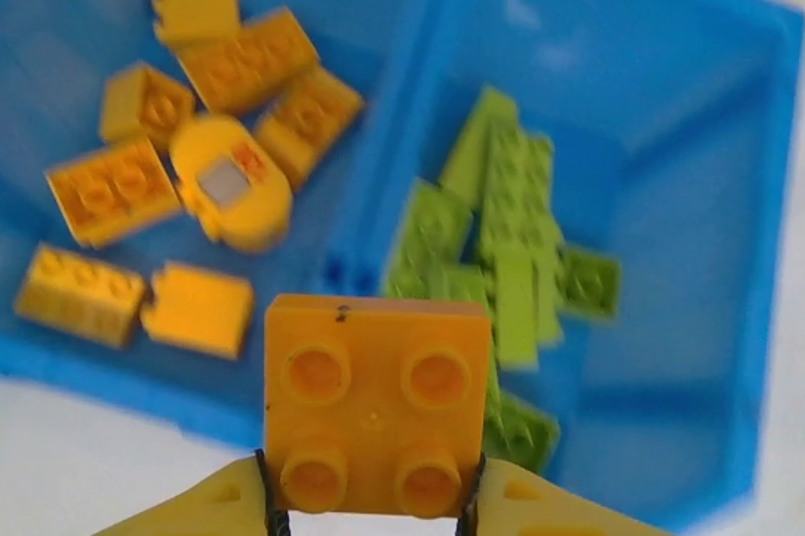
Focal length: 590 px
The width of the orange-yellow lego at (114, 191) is 4.7 cm.
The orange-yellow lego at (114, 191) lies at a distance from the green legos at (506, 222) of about 18.1 cm.
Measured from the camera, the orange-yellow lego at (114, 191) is 26.3 cm away.
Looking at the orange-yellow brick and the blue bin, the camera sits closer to the orange-yellow brick.
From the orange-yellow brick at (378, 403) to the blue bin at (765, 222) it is 20.7 cm.
